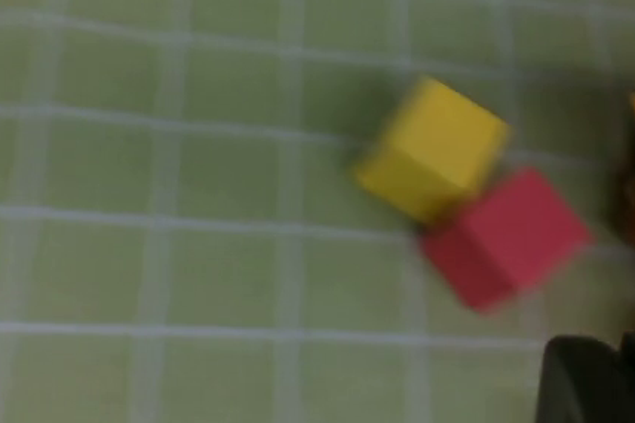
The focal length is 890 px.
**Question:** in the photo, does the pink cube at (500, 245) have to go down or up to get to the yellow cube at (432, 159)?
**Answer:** Up

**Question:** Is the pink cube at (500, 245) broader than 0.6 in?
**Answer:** Yep

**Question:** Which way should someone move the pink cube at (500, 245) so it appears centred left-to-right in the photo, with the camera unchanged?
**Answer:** Left

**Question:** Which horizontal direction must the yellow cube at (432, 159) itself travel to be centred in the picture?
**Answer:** Left

